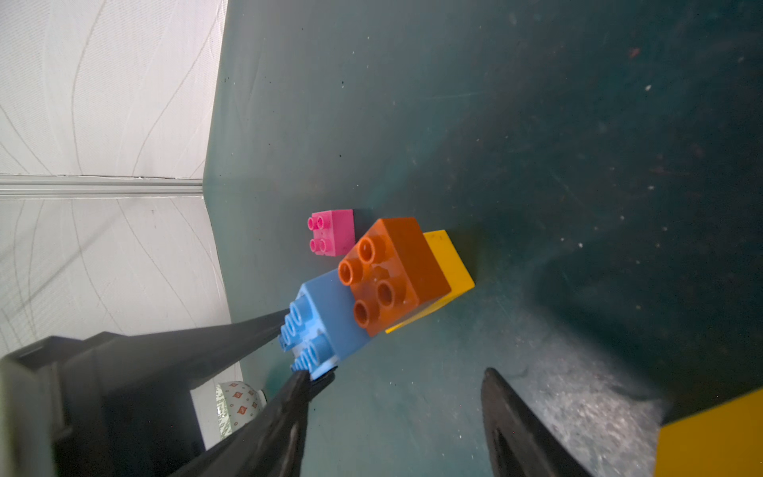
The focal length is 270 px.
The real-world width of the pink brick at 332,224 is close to 3.4 cm.
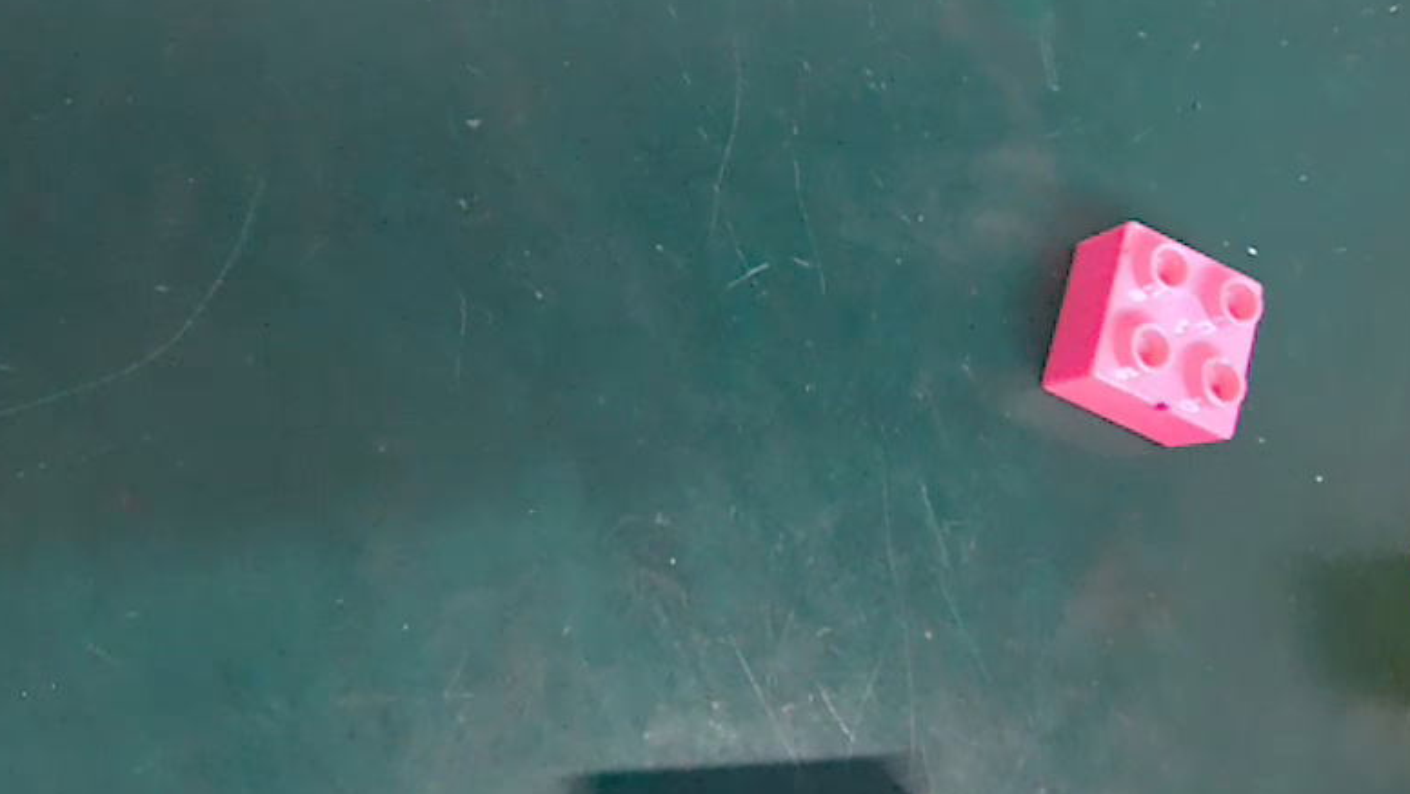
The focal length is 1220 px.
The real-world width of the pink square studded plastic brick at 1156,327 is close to 3.5 cm.
